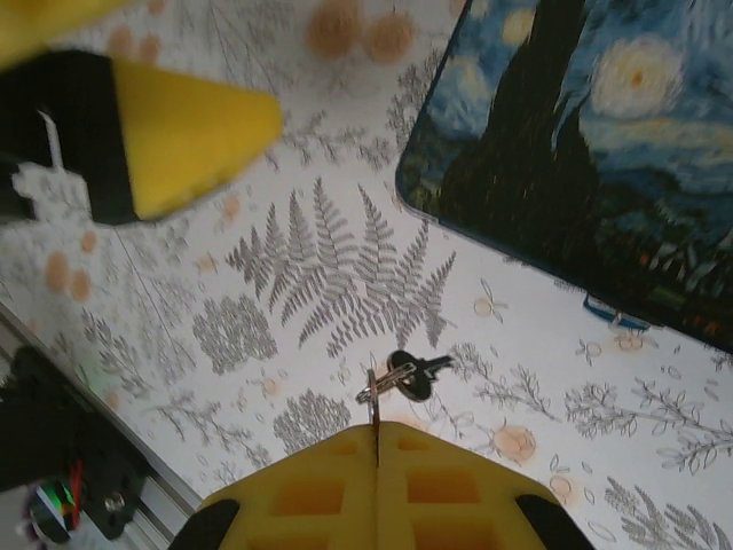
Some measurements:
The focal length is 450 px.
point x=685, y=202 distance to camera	12.0 centimetres
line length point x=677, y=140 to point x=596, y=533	16.7 centimetres
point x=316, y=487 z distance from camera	7.2 centimetres
